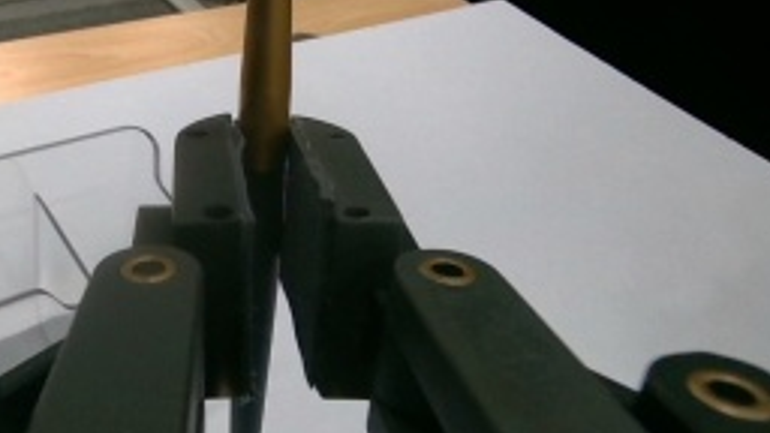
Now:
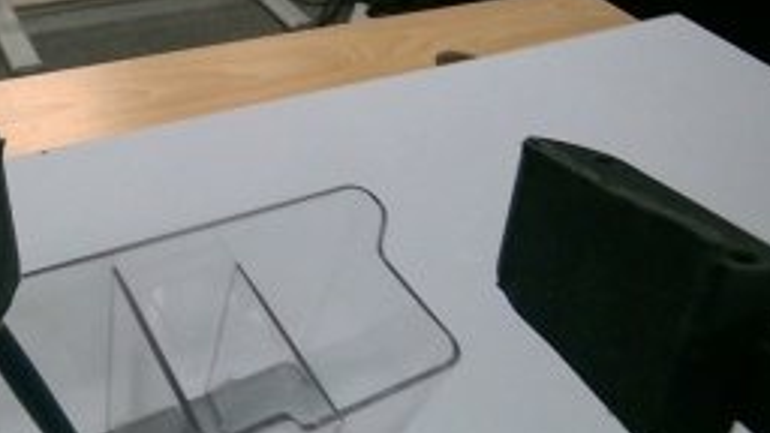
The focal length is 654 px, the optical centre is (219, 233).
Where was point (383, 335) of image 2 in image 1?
hidden
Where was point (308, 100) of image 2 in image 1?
[156, 76]
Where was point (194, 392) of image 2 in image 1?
[24, 318]
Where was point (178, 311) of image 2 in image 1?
out of view
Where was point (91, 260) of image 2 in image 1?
out of view
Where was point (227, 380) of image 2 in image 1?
[54, 307]
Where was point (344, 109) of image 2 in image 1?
[189, 83]
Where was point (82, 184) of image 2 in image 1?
out of view
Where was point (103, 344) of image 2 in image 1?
out of view
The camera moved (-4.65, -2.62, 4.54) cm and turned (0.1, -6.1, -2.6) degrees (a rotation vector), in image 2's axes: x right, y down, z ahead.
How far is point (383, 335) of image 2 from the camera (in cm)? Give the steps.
In image 1: hidden, so can't triangulate
Depth by eye: about 20.8 cm
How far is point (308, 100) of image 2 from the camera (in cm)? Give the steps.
In image 1: (156, 76)
Lens distortion: small
Corrected for the turn = (156, 76) rotated by (-0.1, 6.1, 2.6) degrees = (233, 77)
Parallax in x = 233 - 308 = -75 px
Pixels from centre = 233 - 219 = 14 px
Depth = (focal length * move right - pixels from centre * move ahead) / parallax = (654 * (-4.65) - 14 * 4.54) / (-75) = (-3041.1 - 63.56) / (-75) = -3104.66 / (-75) = 41.4 cm
